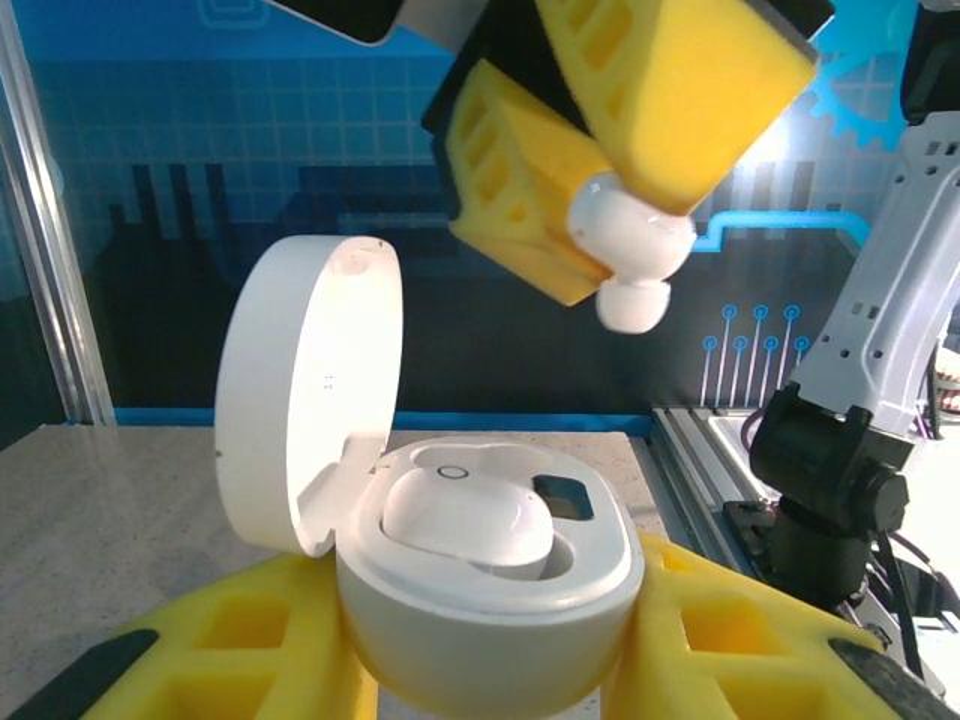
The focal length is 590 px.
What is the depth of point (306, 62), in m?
0.619
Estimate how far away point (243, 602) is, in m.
0.074
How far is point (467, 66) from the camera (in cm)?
15.0
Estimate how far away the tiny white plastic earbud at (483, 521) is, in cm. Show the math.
Real span ~ 2.5 cm
Opposite edges: (390, 490), (552, 544)
Apparent span = sqrt((552 - 390)**2 + (544 - 490)**2) = 171 px
Distance = focal length * real span / apparent span = 590 * 2.5 / 171 = 8.6 cm
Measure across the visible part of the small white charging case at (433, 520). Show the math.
Real span ~ 6.7 cm
Opposite edges: (237, 306), (589, 690)
Apparent span = sqrt((589 - 237)**2 + (690 - 306)**2) = 521 px
